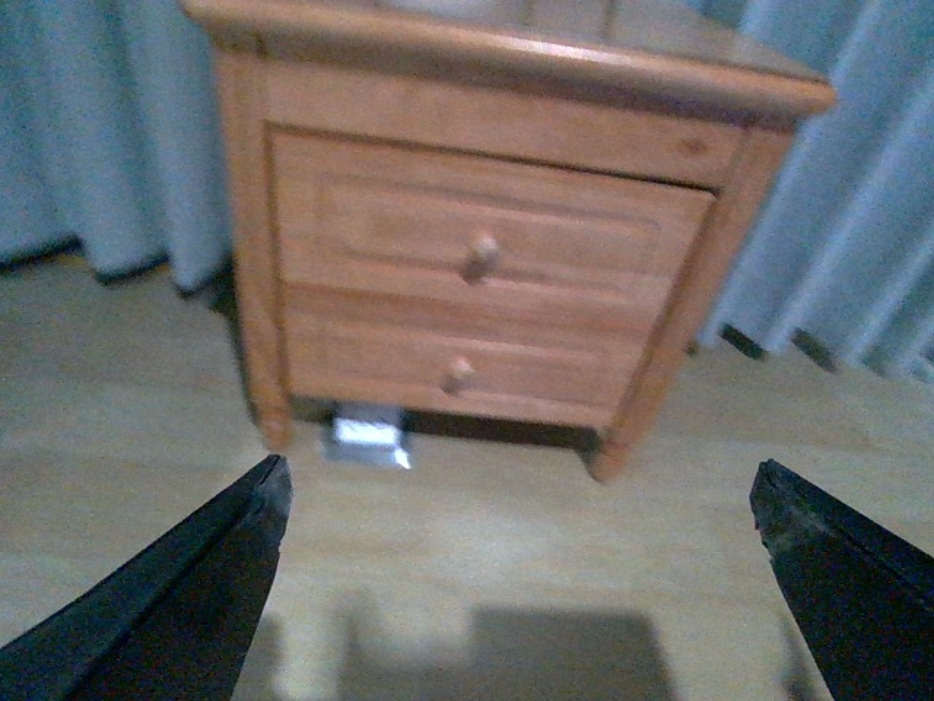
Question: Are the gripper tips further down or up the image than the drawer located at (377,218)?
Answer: Down

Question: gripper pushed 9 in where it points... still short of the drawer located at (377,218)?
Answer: Yes

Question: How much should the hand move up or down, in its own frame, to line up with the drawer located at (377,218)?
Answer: Down 7.6 cm

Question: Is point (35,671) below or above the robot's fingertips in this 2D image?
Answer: Below

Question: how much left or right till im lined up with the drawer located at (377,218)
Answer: Left 8.5 cm

